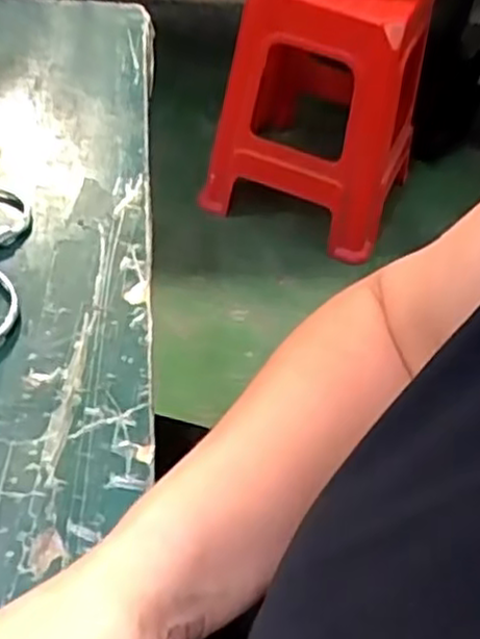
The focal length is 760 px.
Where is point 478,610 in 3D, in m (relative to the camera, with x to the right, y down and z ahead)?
(0.057, 0.070, 0.178)

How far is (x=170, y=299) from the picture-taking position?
143.4cm

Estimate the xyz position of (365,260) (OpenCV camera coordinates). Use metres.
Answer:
(0.262, -0.122, 1.587)

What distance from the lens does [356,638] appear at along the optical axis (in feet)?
0.649

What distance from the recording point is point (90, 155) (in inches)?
20.99

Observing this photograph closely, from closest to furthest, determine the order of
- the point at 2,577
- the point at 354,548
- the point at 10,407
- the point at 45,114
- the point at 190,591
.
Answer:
the point at 354,548 → the point at 190,591 → the point at 2,577 → the point at 10,407 → the point at 45,114

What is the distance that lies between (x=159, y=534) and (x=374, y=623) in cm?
9.5

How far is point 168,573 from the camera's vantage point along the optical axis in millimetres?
253

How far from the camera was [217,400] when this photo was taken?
4.328ft

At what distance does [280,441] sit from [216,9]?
2123mm

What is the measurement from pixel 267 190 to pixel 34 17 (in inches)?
35.15

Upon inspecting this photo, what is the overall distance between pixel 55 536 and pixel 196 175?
1.296 m

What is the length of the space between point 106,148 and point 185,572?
35.8 centimetres

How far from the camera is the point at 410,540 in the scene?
201mm

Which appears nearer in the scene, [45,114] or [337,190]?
[45,114]

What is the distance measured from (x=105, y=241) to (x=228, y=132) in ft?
3.286

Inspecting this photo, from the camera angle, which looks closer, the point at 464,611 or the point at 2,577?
the point at 464,611

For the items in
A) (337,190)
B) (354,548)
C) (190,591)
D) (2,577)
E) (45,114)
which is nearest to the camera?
(354,548)

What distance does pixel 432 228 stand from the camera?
179.4cm

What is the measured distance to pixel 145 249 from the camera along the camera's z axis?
481 mm

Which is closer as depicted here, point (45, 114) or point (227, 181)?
point (45, 114)

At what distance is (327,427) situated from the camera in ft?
1.027

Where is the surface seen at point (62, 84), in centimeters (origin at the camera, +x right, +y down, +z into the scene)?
(-13.1, -17.4, 57.9)
